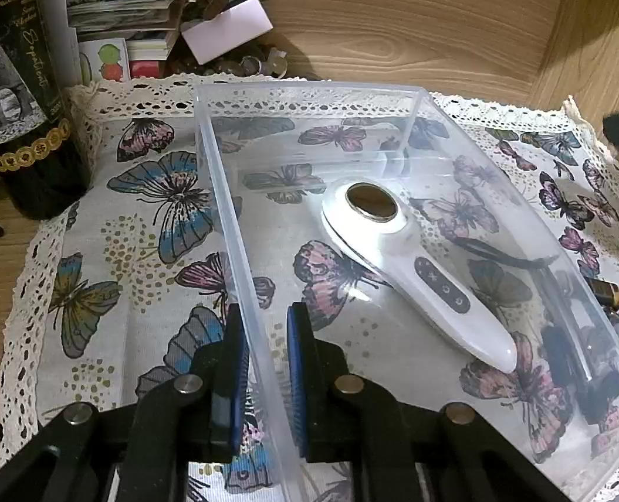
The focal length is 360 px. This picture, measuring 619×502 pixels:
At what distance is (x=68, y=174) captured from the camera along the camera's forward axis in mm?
206

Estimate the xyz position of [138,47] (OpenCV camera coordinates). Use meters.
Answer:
(-0.124, -0.151, 0.215)

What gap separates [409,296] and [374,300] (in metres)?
0.02

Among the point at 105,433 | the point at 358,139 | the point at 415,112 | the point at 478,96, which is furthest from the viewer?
the point at 478,96

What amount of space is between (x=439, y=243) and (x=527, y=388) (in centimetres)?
11.8

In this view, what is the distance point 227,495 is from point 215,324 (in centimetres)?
8.8

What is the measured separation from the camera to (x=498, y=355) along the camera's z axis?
0.575 feet

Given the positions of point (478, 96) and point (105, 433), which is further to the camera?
point (478, 96)

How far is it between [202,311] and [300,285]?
0.183ft

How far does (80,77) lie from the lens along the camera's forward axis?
0.20 metres

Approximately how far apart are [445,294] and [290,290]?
0.09 metres

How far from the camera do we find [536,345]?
19.8 cm

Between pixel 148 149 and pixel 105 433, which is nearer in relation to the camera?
pixel 105 433

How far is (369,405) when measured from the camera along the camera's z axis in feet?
0.24

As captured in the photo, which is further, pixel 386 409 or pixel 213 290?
pixel 213 290

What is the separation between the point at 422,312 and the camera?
0.648ft

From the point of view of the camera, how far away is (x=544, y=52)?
40.2 cm

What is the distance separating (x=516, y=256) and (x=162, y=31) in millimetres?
319

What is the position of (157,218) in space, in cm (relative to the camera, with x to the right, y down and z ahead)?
(-9.7, -2.0, 21.6)

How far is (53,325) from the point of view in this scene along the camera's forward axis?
6.26 inches

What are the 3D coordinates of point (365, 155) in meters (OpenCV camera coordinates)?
(0.045, -0.074, 0.273)

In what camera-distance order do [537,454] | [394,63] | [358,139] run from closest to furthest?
[537,454] → [358,139] → [394,63]

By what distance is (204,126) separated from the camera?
0.16 meters
